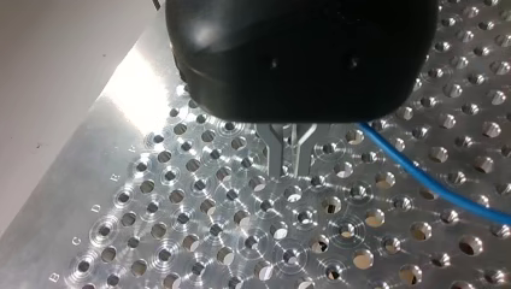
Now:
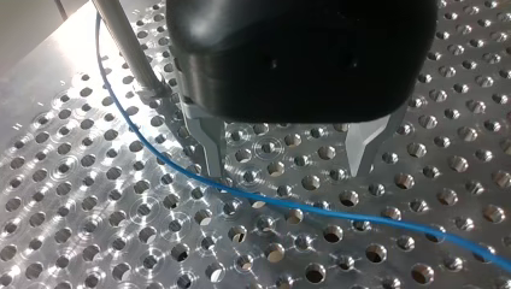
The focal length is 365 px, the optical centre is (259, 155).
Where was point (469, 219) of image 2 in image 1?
out of view
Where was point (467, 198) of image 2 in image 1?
out of view
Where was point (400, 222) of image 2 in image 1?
out of view
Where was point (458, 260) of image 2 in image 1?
out of view
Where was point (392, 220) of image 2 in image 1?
out of view
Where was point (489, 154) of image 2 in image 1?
out of view
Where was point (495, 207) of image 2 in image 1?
out of view
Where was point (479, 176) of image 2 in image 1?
out of view
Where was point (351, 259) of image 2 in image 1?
out of view
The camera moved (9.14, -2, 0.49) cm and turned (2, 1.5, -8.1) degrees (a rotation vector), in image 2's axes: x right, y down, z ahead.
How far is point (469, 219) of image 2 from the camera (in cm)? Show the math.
Same point in image 1: out of view, so can't triangulate
Depth ≈ 16.7 cm
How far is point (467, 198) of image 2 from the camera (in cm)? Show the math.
Same point in image 1: out of view, so can't triangulate
Depth ≈ 17.2 cm
